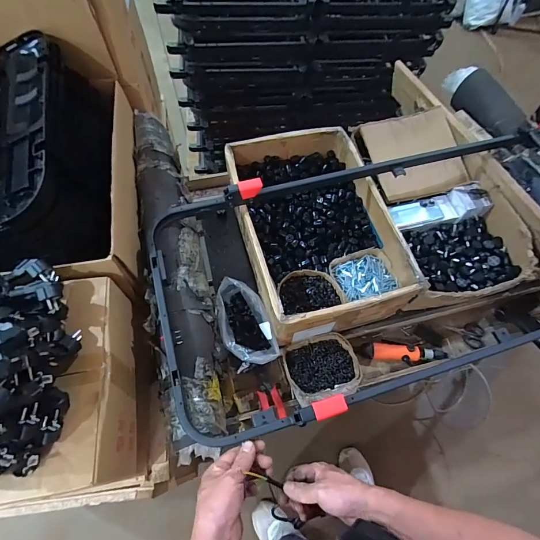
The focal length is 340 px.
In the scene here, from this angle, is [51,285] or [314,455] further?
[314,455]

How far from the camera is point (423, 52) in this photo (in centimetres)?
148.4

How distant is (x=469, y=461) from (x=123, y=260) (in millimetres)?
1823

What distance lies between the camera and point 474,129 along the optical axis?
1105mm

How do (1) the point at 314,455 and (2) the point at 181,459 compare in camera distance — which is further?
(1) the point at 314,455

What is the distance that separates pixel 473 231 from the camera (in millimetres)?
960

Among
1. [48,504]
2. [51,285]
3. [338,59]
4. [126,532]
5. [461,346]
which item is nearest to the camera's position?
[51,285]

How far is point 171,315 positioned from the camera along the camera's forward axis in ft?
2.16

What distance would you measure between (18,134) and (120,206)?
0.21 metres

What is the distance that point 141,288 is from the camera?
72.9 centimetres

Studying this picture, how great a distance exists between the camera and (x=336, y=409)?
529 mm

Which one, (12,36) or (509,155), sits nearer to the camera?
(12,36)

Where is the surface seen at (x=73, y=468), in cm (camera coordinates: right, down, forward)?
(-28.8, 29.1, 49.1)

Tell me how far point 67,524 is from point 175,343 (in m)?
1.08

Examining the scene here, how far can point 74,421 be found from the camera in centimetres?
52.0

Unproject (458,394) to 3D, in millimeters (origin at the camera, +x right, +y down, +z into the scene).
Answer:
(850, 562, 1511)

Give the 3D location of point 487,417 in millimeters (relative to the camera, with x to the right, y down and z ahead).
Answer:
(1010, 682, 1553)

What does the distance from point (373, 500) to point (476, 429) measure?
141.8cm

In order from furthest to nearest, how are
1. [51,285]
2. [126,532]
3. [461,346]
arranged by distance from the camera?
[126,532] > [461,346] > [51,285]

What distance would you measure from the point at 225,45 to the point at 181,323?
1.17 metres

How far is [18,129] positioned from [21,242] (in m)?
0.22

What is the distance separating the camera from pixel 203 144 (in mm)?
1728

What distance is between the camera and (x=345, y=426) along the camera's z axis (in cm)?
132.0
